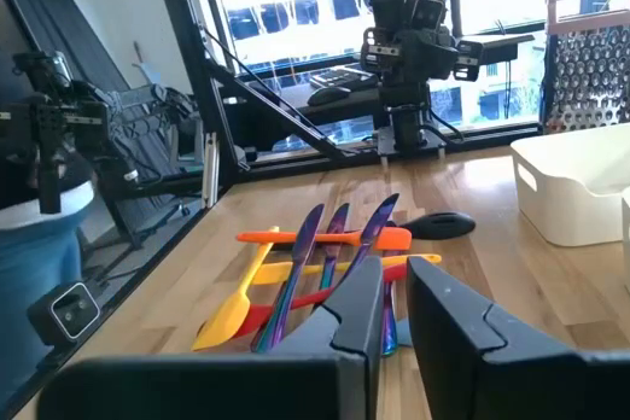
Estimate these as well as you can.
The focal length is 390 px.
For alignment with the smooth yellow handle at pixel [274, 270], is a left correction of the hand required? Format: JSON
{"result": true}

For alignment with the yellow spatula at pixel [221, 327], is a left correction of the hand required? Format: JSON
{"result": true}

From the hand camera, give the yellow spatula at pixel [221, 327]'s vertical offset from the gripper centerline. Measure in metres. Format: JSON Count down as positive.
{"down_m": 0.148}

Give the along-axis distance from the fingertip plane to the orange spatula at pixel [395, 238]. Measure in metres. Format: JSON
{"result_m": 0.268}

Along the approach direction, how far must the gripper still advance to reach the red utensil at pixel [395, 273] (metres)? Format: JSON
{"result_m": 0.213}

